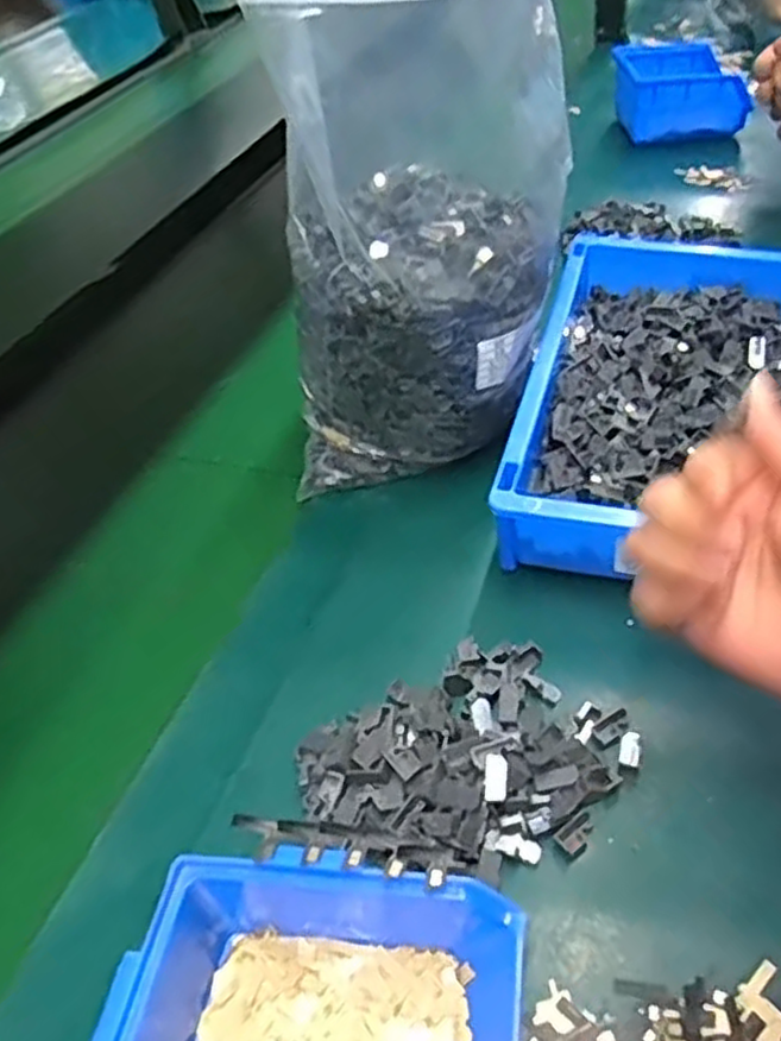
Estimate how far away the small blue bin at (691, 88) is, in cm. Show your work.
Edges: (614, 97), (752, 97)
True size ~ 15.8 cm
Size in the image = 752 - 614 = 138 px
Focal length ~ 820 px
Distance from the camera = focal length * true size / size in the image = 820 * 15.8 / 138 = 93.9 cm
